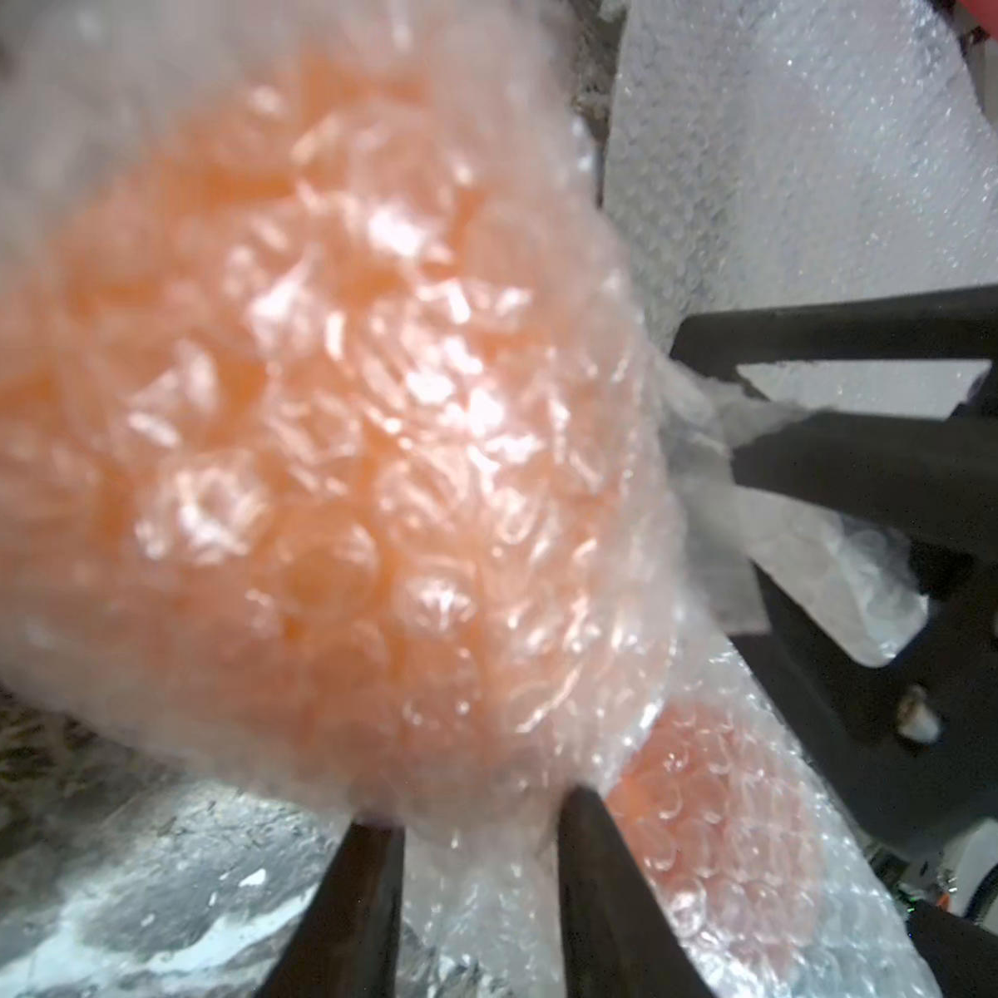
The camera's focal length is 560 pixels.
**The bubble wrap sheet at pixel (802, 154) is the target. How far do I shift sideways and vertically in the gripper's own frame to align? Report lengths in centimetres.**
14.6 centimeters to the right / 10.3 centimeters up

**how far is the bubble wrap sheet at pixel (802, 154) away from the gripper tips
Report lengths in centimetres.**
About 28.7 centimeters

